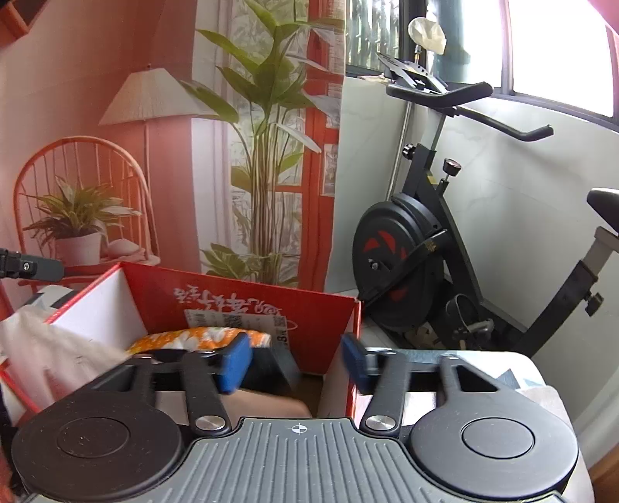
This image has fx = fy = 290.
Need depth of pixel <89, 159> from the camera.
51.8 centimeters
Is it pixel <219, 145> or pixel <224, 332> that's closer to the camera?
pixel <224, 332>
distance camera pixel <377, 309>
109.6 centimeters
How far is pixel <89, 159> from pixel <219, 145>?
32.9 centimeters
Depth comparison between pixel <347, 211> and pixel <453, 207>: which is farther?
pixel <347, 211>
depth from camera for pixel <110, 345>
30.7 centimeters
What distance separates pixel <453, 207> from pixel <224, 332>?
105.7 centimeters
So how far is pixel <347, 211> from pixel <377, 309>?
43.1 centimeters
